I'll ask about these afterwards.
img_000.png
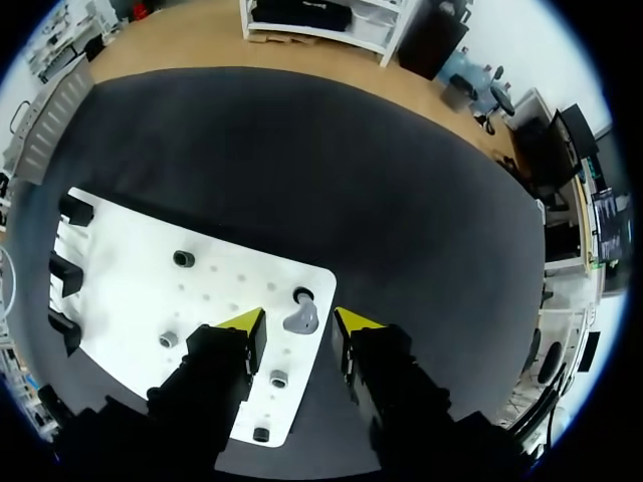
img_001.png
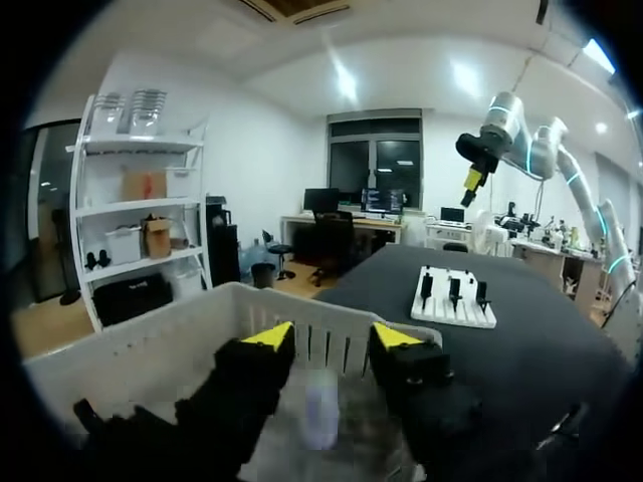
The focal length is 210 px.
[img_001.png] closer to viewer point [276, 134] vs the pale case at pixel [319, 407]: The pale case at pixel [319, 407].
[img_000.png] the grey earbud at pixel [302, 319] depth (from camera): 10 centimeters.
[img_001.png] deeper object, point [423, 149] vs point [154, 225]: Point [423, 149].
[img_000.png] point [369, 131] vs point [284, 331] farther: Point [369, 131].
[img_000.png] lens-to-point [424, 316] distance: 14 centimeters.
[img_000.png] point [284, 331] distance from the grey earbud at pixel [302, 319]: 4 centimeters.
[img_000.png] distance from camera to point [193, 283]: 13 centimeters.
